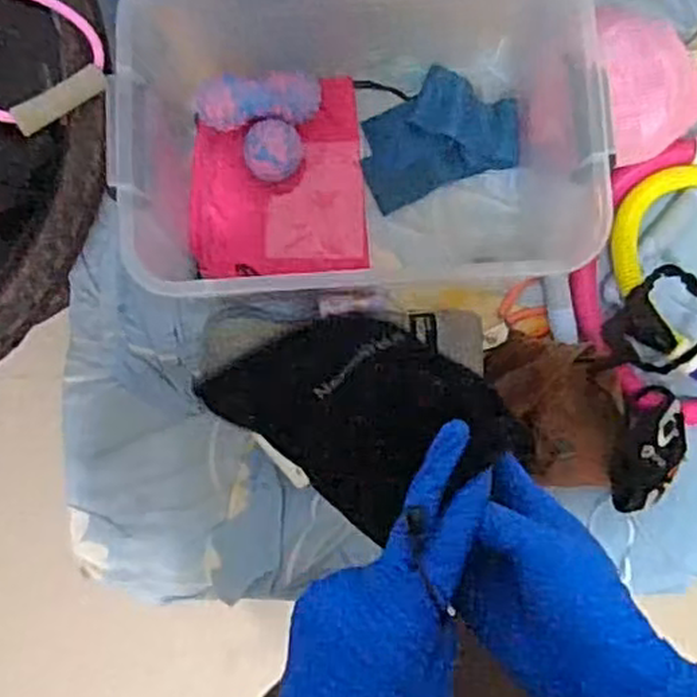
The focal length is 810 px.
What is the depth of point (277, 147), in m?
0.92
